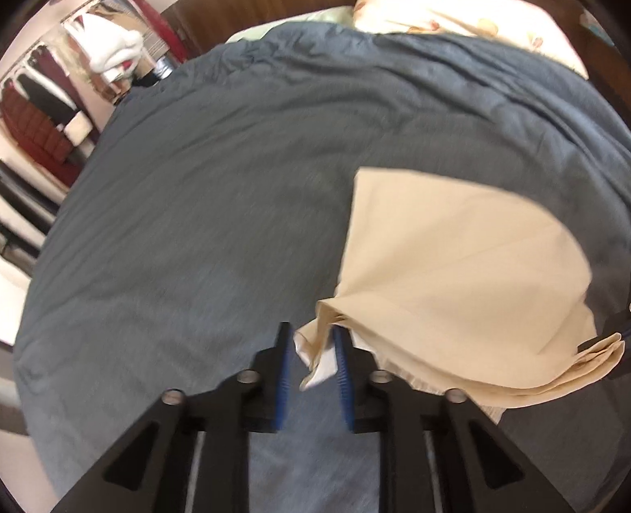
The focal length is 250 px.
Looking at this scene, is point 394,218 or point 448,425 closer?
point 448,425

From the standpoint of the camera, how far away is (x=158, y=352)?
0.718ft

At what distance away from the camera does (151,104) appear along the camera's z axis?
64.4cm

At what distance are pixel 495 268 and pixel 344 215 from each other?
142mm

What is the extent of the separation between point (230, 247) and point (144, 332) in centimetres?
14.9

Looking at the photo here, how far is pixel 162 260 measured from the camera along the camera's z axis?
0.275 metres

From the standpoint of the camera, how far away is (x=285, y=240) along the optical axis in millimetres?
240

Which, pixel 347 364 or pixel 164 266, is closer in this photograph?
pixel 347 364

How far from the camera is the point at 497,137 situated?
23.3 cm

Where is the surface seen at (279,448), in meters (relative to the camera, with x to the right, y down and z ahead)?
(-0.028, 0.150, 0.154)

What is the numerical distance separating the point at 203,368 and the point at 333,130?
1.033ft

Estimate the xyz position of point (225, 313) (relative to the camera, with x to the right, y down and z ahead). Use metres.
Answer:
(-0.084, 0.053, 0.220)

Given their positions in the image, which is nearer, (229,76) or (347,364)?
(347,364)

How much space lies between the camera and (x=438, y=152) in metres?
0.244

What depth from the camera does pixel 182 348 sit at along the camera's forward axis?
21.4cm

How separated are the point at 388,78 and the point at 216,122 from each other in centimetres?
31.9

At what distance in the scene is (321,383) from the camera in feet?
0.565

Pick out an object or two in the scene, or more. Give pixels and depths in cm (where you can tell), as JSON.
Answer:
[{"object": "beige pants", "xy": [457, 267], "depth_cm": 15.2}, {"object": "grey bed cover", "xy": [192, 202], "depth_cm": 30.8}, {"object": "pillow", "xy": [457, 19]}]
